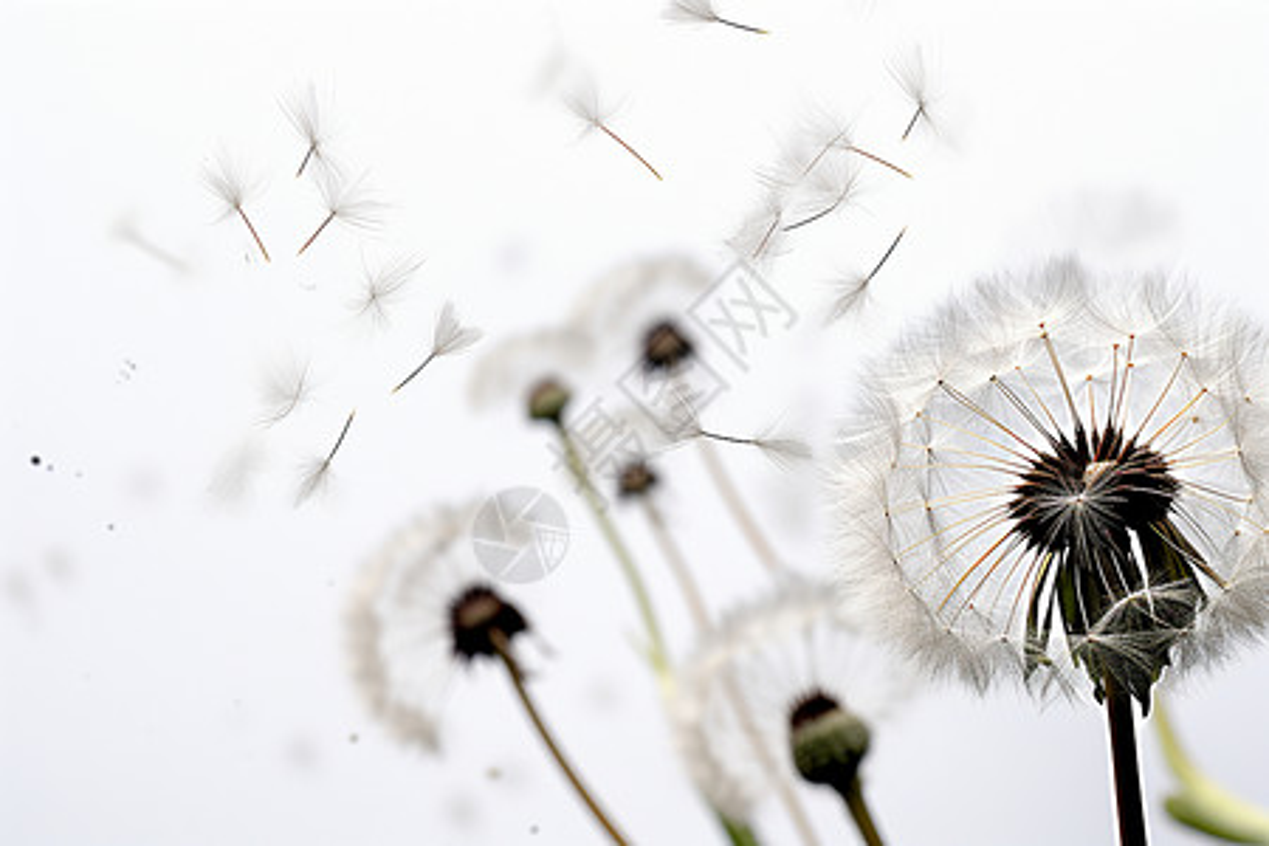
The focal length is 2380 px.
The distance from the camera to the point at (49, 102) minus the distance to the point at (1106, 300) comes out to 5.5cm.
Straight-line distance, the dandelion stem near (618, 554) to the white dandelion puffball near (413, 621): 3.5cm.
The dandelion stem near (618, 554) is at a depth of 37.6cm.
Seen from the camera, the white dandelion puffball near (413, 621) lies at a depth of 37.8cm.
